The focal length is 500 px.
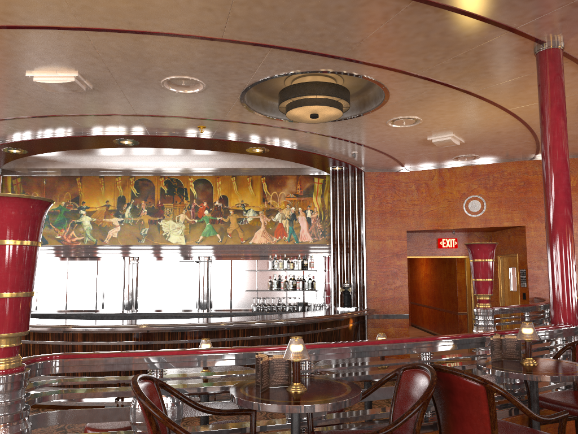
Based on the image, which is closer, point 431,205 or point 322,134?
point 322,134

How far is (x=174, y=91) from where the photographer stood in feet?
17.4

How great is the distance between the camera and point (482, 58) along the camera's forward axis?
14.9 ft

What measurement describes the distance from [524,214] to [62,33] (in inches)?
290

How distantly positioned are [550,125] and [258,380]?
3272 millimetres

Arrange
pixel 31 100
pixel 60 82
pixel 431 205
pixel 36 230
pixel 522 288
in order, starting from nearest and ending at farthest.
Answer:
pixel 36 230
pixel 60 82
pixel 31 100
pixel 522 288
pixel 431 205

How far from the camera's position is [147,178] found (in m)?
9.59

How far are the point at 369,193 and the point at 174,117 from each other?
434cm

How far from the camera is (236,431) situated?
267 cm

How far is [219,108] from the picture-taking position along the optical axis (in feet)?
19.3

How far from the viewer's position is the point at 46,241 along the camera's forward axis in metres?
9.45

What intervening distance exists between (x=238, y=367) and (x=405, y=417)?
1920 millimetres

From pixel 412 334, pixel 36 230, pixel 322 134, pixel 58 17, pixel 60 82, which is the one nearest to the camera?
pixel 36 230

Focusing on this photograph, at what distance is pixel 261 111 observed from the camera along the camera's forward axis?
19.9 ft

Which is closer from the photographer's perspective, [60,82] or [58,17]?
[58,17]

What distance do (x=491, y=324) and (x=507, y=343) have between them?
2.77 meters

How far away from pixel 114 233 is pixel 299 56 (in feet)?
20.6

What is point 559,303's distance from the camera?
403 centimetres

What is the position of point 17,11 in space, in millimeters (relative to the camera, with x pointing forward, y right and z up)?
(3682, -2000, 1565)

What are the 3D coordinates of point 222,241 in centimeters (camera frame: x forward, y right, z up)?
(949, -126, -32)

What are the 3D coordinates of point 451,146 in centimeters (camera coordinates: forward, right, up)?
(744, 242, 116)

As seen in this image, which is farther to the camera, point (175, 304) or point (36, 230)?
point (175, 304)

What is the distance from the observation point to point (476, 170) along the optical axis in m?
8.80
